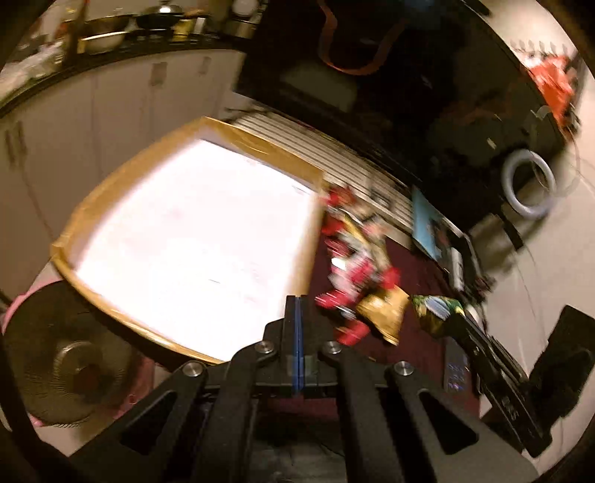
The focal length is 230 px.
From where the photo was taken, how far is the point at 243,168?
0.335m

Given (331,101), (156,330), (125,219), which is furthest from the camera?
(331,101)

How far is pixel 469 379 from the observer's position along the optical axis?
0.891 feet

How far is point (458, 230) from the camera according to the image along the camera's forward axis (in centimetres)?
51.2

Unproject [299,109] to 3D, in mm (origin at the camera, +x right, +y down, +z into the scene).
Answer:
(8, -284, 420)

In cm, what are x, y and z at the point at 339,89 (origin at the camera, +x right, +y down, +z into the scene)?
(8.6, -30.2, 36.3)

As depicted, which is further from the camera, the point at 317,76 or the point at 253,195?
the point at 317,76

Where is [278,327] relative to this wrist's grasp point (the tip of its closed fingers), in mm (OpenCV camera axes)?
(-7, 1, -34)

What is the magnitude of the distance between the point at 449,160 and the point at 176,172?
524 millimetres

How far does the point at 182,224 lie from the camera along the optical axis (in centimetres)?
23.7

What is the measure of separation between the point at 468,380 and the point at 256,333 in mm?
393

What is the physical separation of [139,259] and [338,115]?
16.94 inches

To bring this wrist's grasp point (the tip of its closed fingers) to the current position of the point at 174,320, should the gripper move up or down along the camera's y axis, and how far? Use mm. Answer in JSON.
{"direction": "down", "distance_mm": 33}

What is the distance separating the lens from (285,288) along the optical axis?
24.5 cm

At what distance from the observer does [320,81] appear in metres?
0.360

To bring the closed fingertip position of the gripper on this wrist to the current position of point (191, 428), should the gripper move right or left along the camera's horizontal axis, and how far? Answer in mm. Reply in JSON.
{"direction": "left", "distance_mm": 29}

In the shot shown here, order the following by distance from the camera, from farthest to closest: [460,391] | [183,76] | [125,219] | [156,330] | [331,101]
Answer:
[183,76]
[331,101]
[460,391]
[125,219]
[156,330]

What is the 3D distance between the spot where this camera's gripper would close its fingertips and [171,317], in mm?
124

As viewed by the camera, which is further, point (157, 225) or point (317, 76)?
point (317, 76)

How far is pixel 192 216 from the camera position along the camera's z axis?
24.9 centimetres

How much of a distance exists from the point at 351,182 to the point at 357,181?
0.017 metres

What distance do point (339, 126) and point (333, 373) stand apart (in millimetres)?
470

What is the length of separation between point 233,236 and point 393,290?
211mm

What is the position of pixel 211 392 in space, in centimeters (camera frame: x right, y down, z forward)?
(-2.7, 4.8, 6.0)

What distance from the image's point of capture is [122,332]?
0.487 ft

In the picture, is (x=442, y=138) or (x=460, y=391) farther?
(x=442, y=138)

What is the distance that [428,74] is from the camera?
0.273 meters
